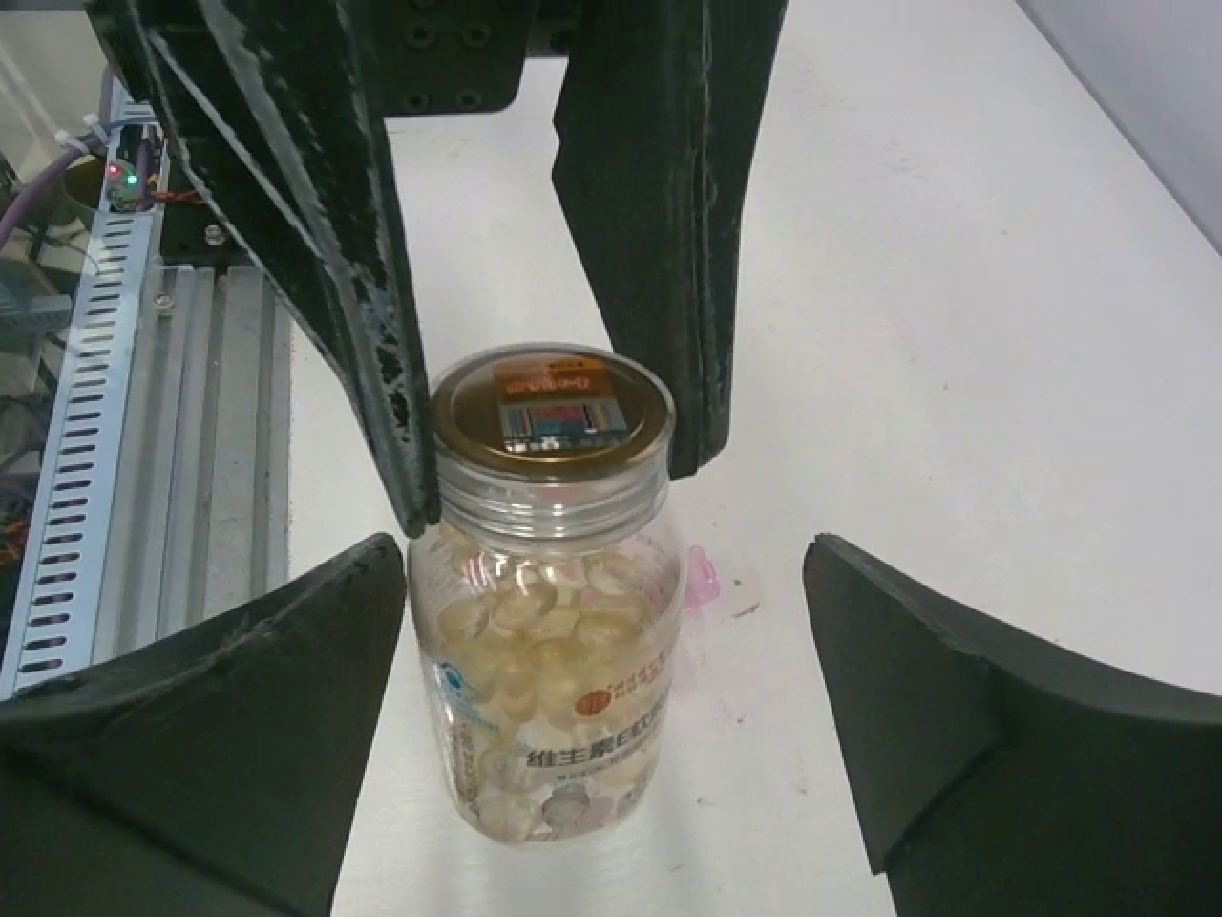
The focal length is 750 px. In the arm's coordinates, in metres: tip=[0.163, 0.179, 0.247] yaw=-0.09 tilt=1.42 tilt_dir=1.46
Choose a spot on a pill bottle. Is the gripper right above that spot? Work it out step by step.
Pill bottle: pixel (545, 583)
Spot straight below the gripper: (606, 551)
Error right in the image ≈ -0.013 m
Error up in the image ≈ -0.017 m
Image right, in the arm's axes = (cos(yaw), sin(yaw)) = (cos(-0.09), sin(-0.09)) = (0.996, -0.090)
Image up, in the arm's axes = (-sin(yaw), cos(yaw)) = (0.090, 0.996)
Move = error right × image right + error up × image up = -0.013 × (0.996, -0.090) + (-0.017) × (0.090, 0.996) = (-0.014, -0.016) m
Goal = tip + move = (0.163, 0.179) + (-0.014, -0.016) = (0.149, 0.163) m
Length of the move = √((-0.014)² + (-0.016)²) = 0.021 m
Lined up (within 0.02 m)? 0.021 ≥ 0.02, so no
